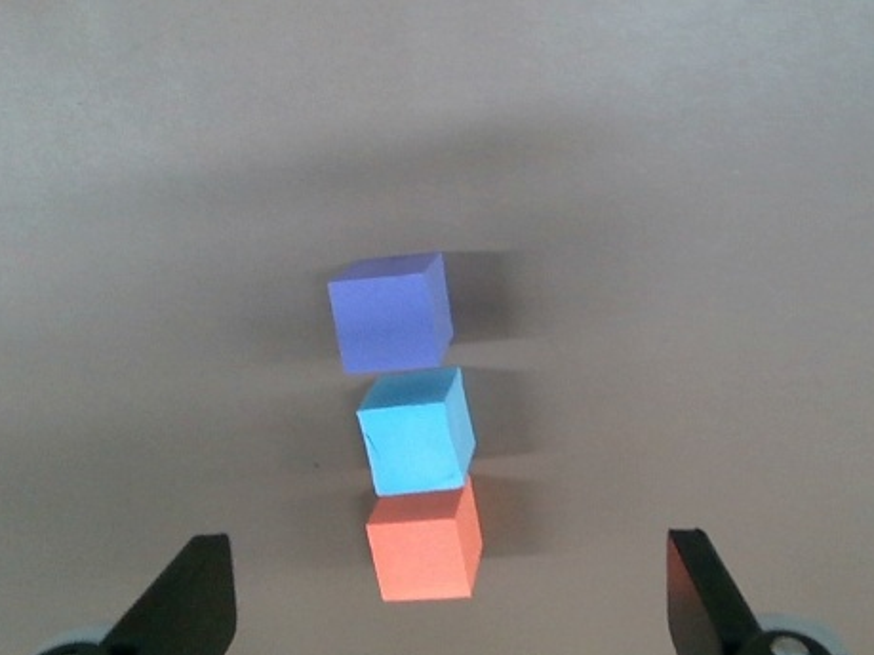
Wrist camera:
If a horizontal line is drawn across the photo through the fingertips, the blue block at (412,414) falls above it.
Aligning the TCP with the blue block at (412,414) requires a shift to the left.
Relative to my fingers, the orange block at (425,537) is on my left.
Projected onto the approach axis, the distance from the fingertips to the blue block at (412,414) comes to 11.5in.
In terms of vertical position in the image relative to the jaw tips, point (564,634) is further down.
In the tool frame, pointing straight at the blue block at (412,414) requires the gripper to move down.
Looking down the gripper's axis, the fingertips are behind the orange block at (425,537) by 12.1in.
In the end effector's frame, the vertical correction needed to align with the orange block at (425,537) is 5.9in down.
